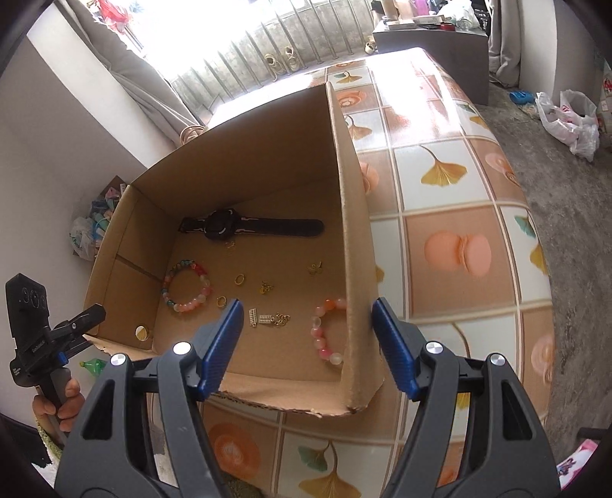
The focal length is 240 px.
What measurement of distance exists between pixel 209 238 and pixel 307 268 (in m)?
0.144

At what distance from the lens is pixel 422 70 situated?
31.5 centimetres

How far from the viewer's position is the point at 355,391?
0.263 ft

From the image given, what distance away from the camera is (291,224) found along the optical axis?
0.243 meters

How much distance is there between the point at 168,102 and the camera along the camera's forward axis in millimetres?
829

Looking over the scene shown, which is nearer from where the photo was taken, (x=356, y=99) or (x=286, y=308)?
(x=286, y=308)

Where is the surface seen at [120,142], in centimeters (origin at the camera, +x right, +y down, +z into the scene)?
(-73.5, -40.1, 63.0)

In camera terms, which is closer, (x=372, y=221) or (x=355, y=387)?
(x=355, y=387)

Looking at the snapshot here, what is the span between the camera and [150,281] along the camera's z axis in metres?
0.273

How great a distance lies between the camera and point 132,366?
6.1 centimetres

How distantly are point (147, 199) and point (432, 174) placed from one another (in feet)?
1.214

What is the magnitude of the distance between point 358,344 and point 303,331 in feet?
0.374

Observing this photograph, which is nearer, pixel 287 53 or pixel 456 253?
pixel 456 253

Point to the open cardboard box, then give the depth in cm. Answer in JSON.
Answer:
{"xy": [245, 161], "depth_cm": 23.9}

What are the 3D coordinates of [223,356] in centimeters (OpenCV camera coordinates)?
(-3.4, 4.4, 8.3)

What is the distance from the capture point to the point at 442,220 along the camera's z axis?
0.192 m

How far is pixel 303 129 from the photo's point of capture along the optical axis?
203 millimetres

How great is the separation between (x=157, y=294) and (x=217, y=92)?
2036mm
